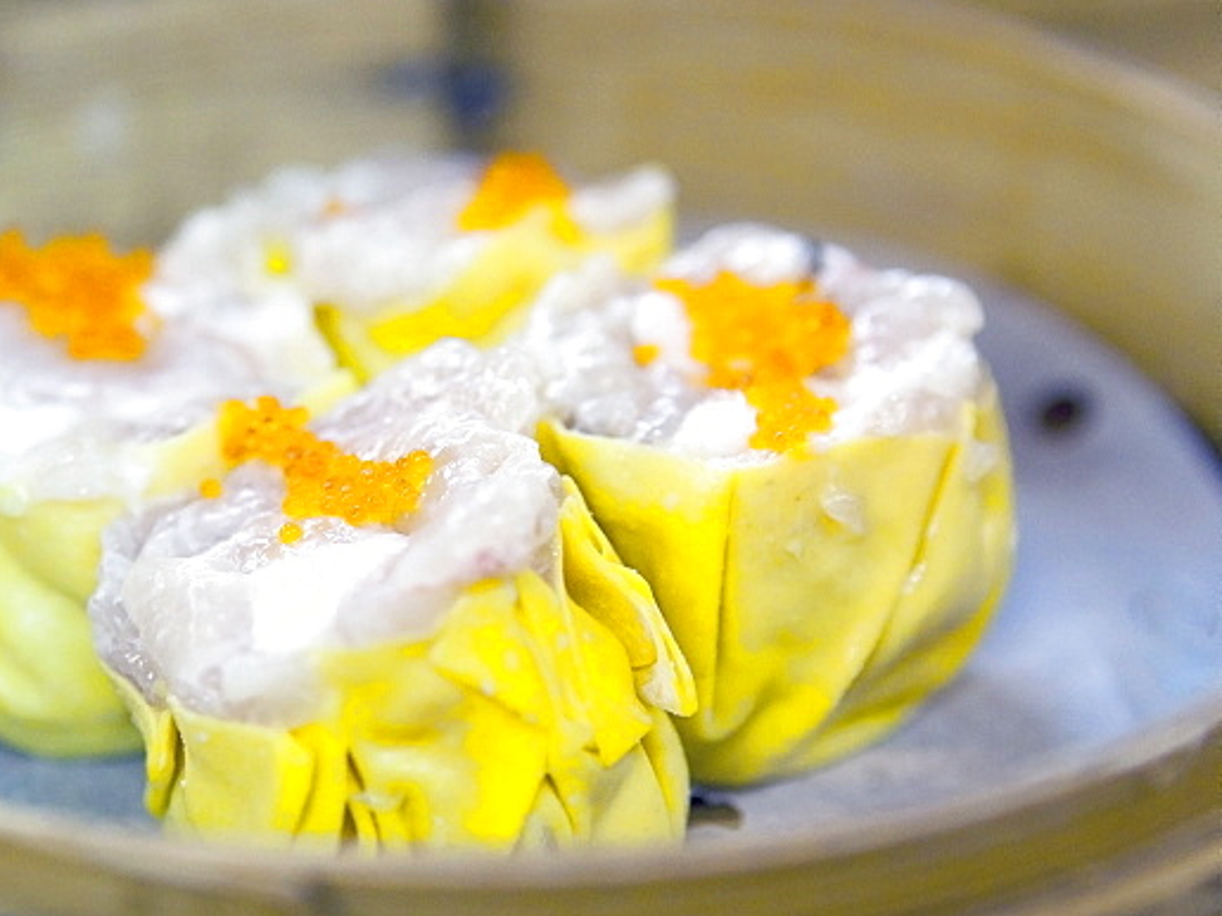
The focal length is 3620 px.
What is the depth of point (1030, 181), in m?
0.338
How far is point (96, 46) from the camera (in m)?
0.341
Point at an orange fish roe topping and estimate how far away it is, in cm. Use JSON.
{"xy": [62, 288], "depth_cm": 29.6}
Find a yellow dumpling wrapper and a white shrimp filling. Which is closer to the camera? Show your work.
Yellow dumpling wrapper: at (456, 729), depth ~ 25.6 cm
White shrimp filling: at (376, 229), depth ~ 31.0 cm
Compare the depths: 25.6 < 31.0
Answer: yellow dumpling wrapper
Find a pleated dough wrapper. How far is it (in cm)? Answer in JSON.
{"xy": [378, 689], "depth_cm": 25.5}
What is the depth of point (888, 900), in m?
0.224
